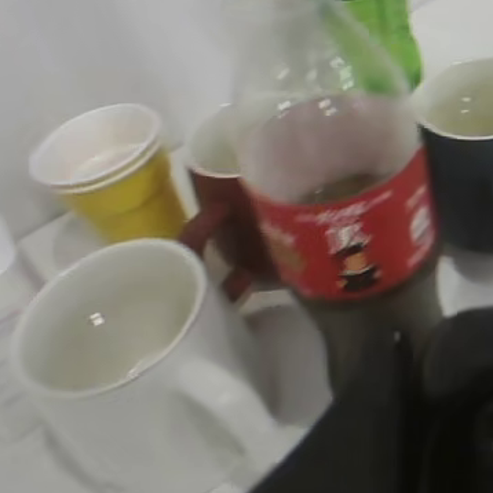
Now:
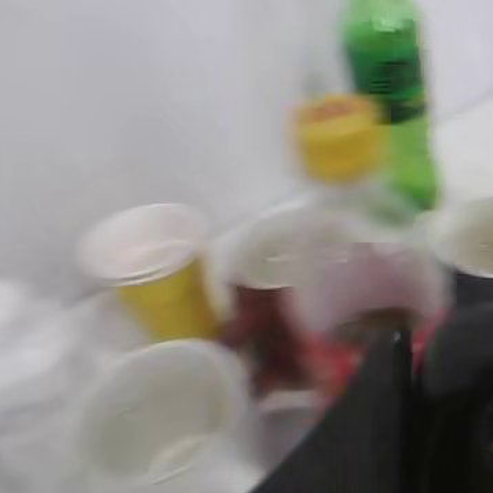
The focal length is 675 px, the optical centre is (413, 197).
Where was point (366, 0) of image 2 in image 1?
out of view
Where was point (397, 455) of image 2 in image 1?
on the gripper
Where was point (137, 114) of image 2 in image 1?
[75, 12]
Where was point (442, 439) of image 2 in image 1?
on the gripper
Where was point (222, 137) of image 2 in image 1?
[176, 33]
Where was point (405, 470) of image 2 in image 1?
on the gripper
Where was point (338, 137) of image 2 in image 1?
out of view
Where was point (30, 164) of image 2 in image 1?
out of view
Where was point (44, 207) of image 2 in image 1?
out of view
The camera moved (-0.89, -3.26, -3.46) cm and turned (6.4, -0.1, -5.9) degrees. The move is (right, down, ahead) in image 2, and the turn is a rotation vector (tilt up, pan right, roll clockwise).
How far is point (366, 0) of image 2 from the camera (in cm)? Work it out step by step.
Same point in image 1: out of view, so can't triangulate
Depth ≈ 47.8 cm
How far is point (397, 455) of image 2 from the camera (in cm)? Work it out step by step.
Same point in image 1: it moves with the camera, so can't triangulate
Depth ≈ 7.9 cm
